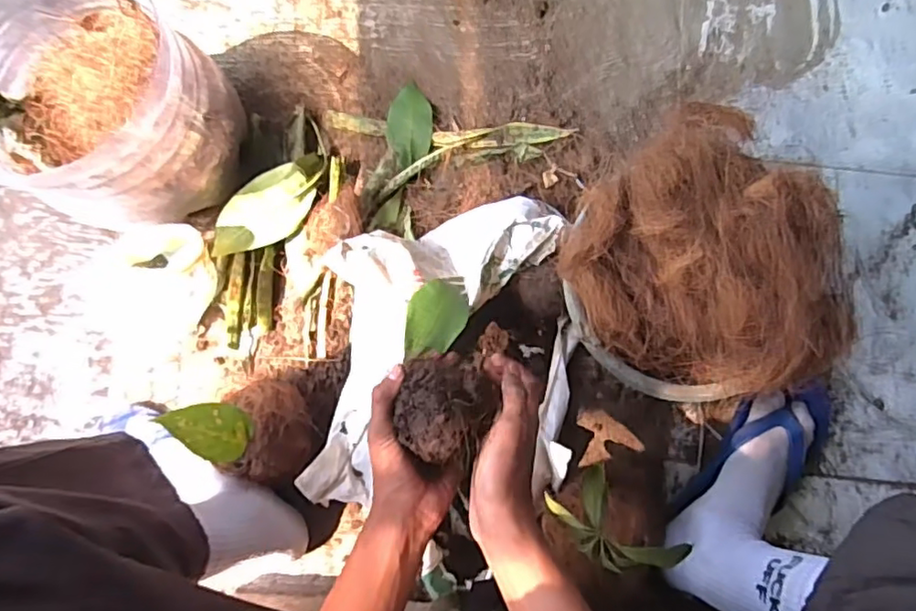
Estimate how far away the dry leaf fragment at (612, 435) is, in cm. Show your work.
Edges: (585, 449), (645, 449)
True size ≈ 7.4 cm
Size in the image = 645 - 585 = 60 px
Focal length ≈ 590 px
Distance = focal length * true size / size in the image = 590 * 7.4 / 60 = 72.8 cm
